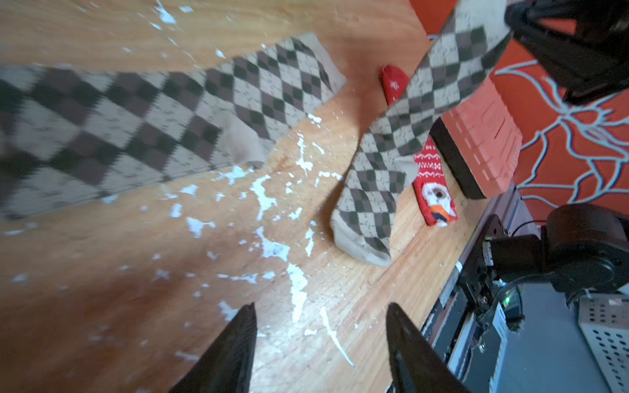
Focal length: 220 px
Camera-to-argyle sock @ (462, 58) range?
19.3 centimeters

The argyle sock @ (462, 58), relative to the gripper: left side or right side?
Right

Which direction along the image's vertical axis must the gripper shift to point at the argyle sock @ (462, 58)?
Up

